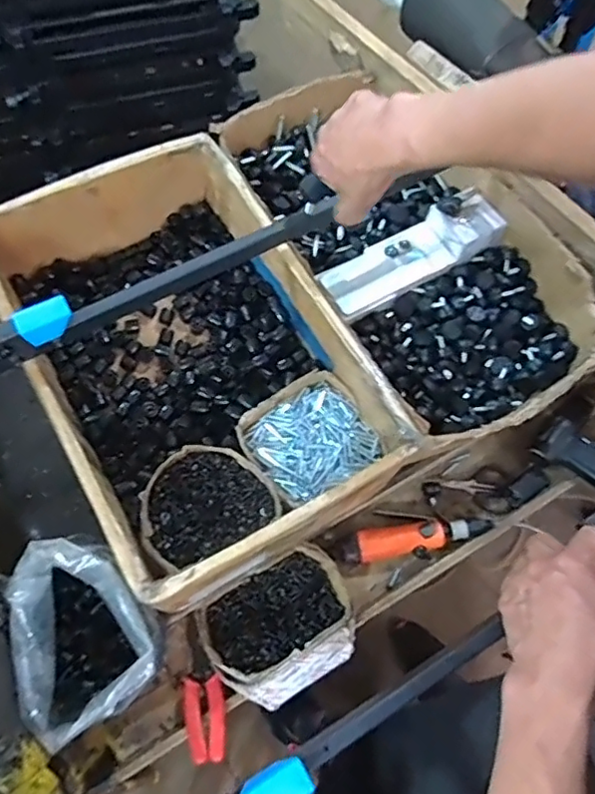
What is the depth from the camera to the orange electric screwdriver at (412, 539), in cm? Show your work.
Edges: (332, 553), (493, 525)
True size across the view: about 21.9 cm
Apparent size = sqrt((493 - 332)^2 + (553 - 525)^2) = 163 px
Focal length: about 580 px
Distance from the camera = focal length * true size / apparent size = 580 * 21.9 / 163 = 77.9 cm
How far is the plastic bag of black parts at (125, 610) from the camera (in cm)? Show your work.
Edges: (54, 538), (52, 755)
True size across the view: about 23.6 cm
Apparent size = sqrt((54 - 52)^2 + (755 - 538)^2) = 217 px
Distance from the camera = focal length * true size / apparent size = 580 * 23.6 / 217 = 63.1 cm
